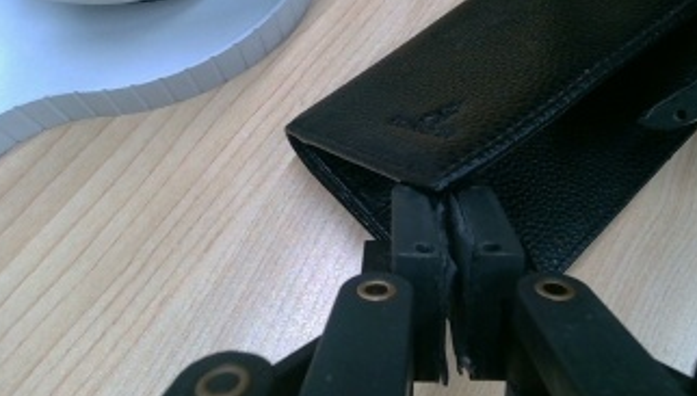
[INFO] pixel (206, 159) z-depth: 7.0in
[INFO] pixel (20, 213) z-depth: 6.9in
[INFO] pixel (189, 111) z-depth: 7.4in
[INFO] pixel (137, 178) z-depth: 7.0in
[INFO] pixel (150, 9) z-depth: 7.5in
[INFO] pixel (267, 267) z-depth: 6.4in
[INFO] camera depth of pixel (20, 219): 6.9in
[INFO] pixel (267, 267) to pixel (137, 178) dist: 2.4in
